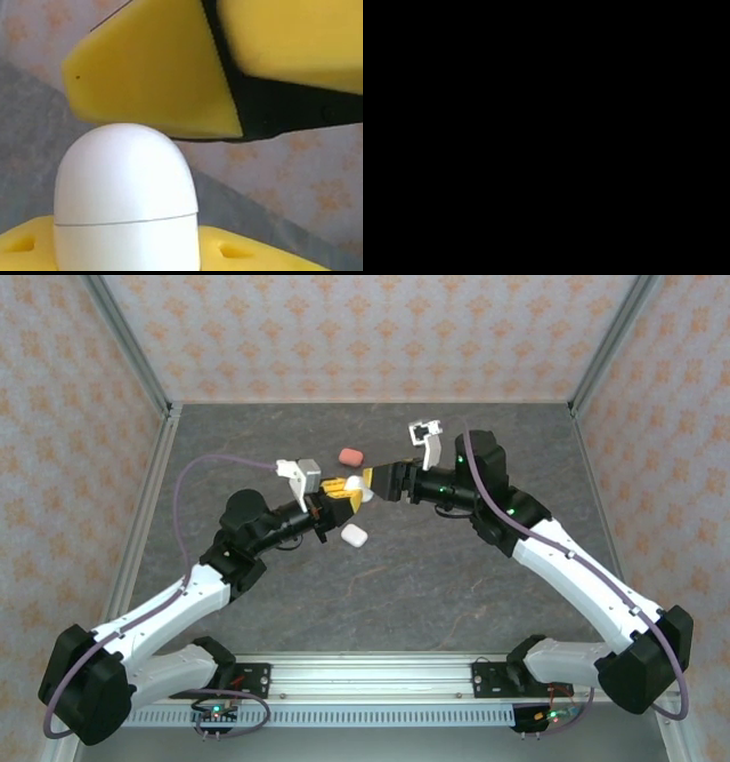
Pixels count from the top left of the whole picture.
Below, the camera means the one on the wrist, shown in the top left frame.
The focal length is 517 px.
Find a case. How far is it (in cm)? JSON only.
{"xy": [126, 249], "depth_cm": 6.6}
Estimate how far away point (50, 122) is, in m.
0.72
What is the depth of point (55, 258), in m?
0.07
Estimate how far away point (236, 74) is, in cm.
16.6
